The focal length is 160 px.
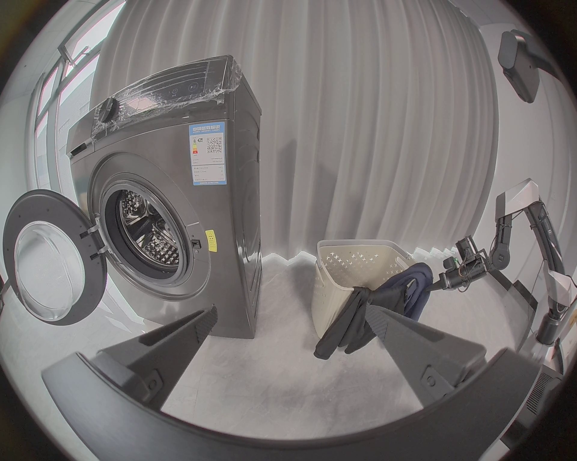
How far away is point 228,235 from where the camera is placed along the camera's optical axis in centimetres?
31.4

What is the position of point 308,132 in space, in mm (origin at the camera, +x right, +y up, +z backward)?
(101, 491, -702)

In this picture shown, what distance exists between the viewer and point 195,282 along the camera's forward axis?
1.256 ft

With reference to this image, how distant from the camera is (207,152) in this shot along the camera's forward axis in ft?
0.78

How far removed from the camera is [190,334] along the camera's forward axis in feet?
0.22

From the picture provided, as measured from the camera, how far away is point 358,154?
76.8 cm

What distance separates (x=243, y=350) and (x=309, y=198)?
2.752 ft

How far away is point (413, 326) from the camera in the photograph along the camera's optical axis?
0.06 m

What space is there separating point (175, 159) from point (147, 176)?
0.10m

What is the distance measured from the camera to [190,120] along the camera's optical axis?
0.679 feet

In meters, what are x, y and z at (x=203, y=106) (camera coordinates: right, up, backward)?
(-0.142, 0.207, -0.198)

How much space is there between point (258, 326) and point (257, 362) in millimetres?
164

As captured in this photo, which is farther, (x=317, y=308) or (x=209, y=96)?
(x=317, y=308)

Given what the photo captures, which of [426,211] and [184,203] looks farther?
[426,211]

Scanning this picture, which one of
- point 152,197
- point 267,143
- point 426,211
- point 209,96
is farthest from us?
point 426,211

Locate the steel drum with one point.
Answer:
(147, 234)

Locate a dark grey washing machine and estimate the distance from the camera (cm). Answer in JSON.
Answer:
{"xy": [181, 198], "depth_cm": 27.8}

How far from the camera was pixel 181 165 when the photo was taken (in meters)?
0.24

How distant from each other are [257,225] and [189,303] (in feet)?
1.20
